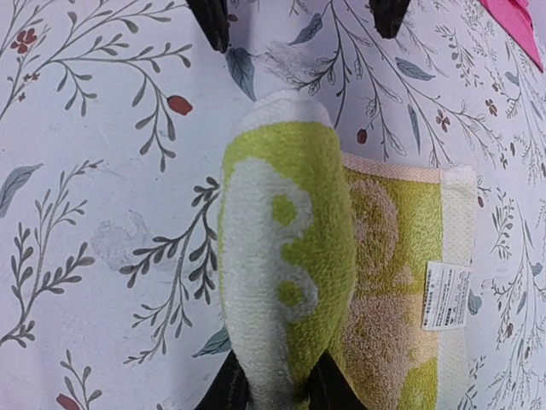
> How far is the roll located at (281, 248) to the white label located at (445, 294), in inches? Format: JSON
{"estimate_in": 4.1}
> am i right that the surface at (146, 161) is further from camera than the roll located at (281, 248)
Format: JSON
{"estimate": true}
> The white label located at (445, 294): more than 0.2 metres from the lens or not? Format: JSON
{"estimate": false}
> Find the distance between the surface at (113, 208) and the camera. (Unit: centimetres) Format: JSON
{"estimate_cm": 9.7}
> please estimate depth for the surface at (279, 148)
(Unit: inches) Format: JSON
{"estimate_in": 2.7}
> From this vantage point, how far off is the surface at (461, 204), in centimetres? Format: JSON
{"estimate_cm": 12.9}
